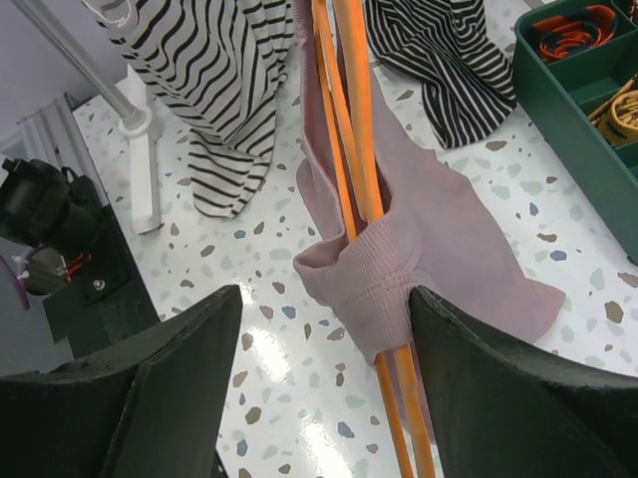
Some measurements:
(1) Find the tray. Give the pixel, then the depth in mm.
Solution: (558, 130), 416 mm
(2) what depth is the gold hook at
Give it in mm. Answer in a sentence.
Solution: This image doesn't seem to have a gold hook in it.
